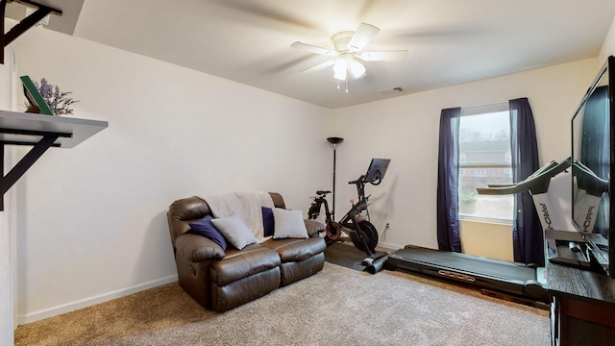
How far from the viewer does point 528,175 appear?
3322mm

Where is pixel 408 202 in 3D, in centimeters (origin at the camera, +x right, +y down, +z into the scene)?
(160, 46, 441)

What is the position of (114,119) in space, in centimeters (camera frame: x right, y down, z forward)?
(-192, -53, 278)

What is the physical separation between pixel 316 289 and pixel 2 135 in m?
2.65

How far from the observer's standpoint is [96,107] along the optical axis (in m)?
2.67

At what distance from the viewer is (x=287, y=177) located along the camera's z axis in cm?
462

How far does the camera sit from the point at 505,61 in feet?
10.1

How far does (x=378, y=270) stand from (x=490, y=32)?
2.73m

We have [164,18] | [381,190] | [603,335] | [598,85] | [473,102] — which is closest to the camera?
[603,335]

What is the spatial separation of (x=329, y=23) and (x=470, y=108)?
262 cm

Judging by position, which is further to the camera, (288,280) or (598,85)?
(288,280)

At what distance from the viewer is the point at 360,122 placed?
502 centimetres

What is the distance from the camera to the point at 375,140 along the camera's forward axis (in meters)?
4.84

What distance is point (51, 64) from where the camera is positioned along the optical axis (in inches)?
95.8

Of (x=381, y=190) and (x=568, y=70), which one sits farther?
(x=381, y=190)

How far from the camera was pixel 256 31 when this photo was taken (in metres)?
2.45

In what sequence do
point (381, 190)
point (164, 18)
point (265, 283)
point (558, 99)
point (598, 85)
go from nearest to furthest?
1. point (598, 85)
2. point (164, 18)
3. point (265, 283)
4. point (558, 99)
5. point (381, 190)

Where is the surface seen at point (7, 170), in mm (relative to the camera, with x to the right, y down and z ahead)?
(-2088, -17, 1938)

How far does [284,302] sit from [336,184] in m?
3.05

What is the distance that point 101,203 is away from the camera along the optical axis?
2.71 m

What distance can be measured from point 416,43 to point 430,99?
5.67 feet

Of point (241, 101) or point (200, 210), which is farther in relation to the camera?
point (241, 101)

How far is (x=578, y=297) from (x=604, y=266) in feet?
1.18
